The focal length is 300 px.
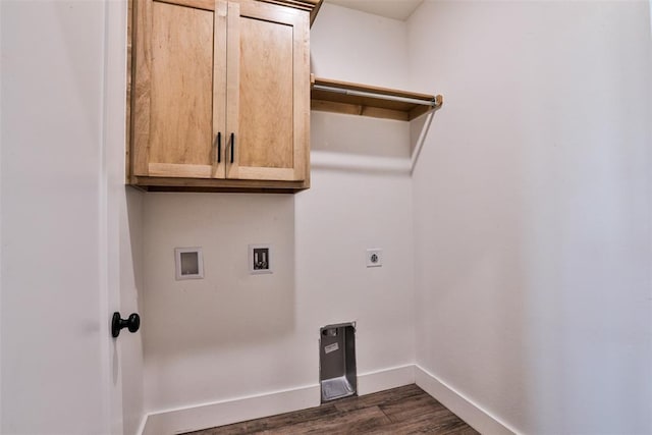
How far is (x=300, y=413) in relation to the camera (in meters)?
1.75

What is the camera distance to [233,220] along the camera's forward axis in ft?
5.64

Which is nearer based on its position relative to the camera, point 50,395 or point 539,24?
point 50,395

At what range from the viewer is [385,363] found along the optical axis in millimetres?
2014

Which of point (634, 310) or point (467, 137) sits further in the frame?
point (467, 137)

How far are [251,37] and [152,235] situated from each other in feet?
3.67

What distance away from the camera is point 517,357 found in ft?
4.49

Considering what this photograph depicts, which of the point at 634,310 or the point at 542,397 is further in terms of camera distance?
the point at 542,397

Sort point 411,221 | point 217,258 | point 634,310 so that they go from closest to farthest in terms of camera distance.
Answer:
1. point 634,310
2. point 217,258
3. point 411,221

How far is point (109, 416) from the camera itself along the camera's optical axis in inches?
36.2

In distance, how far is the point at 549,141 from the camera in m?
1.22

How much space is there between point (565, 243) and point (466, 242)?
51cm

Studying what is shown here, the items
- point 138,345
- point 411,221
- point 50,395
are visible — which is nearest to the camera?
point 50,395

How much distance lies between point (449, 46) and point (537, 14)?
546 millimetres

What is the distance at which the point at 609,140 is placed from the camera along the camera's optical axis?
1.04m

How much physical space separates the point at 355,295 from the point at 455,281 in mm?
626

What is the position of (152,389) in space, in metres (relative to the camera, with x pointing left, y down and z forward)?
(0.92, 0.91, 1.57)

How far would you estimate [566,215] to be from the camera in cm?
116

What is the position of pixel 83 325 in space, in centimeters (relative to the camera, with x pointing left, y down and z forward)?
(59, 26, 72)

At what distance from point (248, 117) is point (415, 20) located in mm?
1475

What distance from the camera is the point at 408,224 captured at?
82.4 inches

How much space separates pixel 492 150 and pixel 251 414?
1.95 meters

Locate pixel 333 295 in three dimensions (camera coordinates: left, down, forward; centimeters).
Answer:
(-5, 50, 191)
